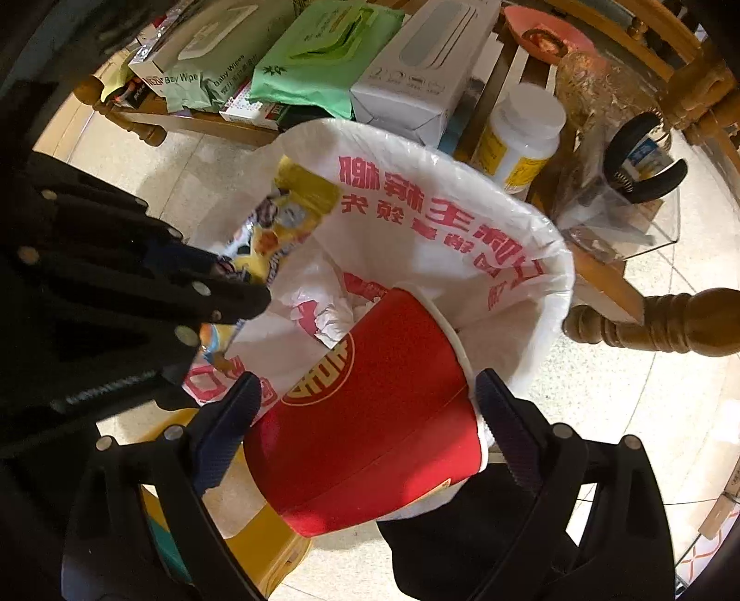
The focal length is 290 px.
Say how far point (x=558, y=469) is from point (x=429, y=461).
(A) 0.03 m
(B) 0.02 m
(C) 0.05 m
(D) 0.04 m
C
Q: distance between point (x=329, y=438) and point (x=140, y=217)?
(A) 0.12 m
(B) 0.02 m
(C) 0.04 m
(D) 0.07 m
A
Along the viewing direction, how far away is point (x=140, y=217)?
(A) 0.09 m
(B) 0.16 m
A
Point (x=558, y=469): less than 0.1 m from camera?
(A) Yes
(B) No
A
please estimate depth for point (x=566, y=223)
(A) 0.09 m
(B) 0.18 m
B
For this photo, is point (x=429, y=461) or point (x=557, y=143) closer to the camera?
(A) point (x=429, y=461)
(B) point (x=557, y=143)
A
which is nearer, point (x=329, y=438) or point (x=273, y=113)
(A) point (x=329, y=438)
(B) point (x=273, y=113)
A
